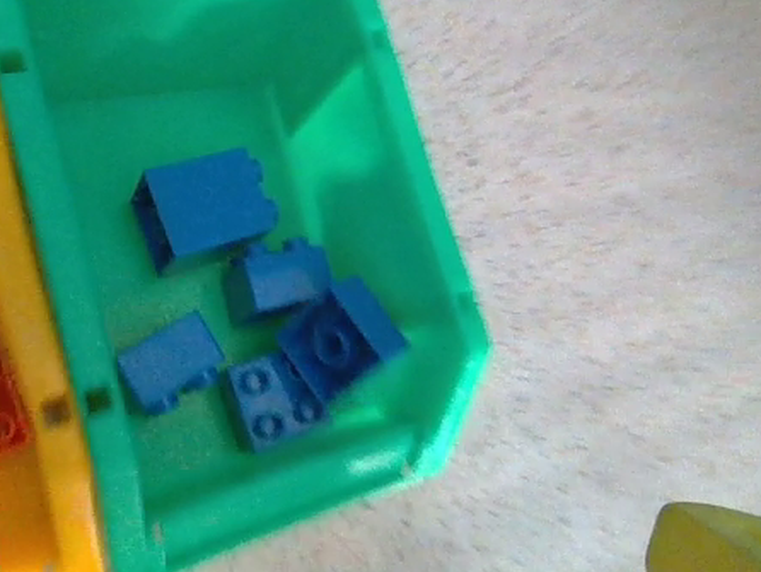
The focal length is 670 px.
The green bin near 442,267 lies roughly 12.6 centimeters from the fingertips.
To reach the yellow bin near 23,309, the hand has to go left.
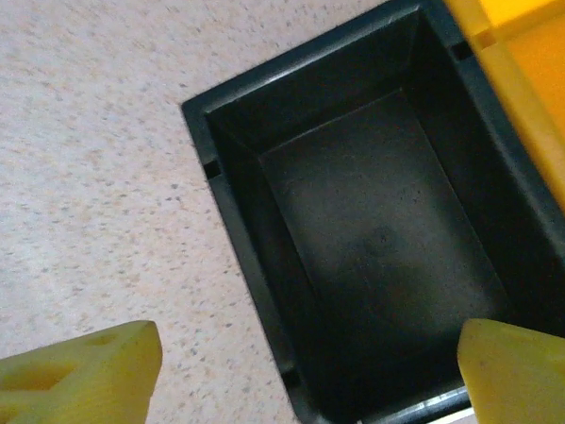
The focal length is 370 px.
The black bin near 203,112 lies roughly 10.9 centimeters from the fingertips.
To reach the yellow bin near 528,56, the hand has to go right.
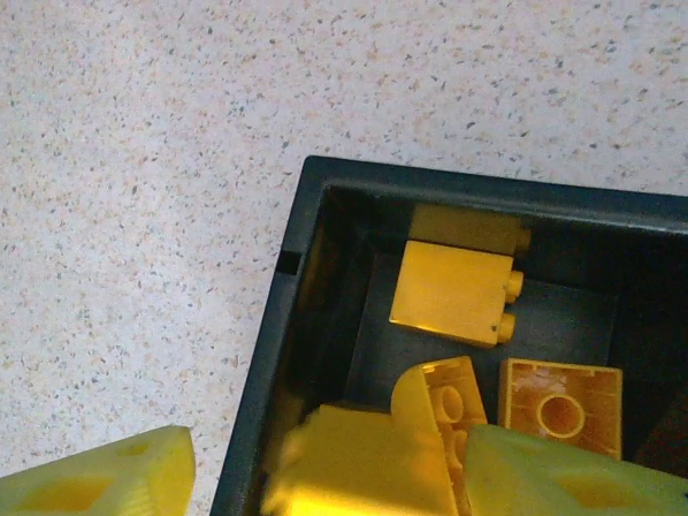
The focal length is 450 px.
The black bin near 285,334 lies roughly 4.6 centimeters from the fingertips.
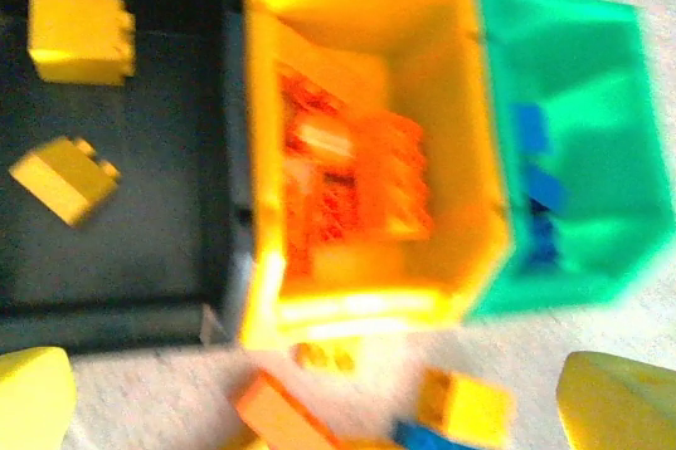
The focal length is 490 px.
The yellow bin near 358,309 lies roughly 14.9 centimeters from the fingertips.
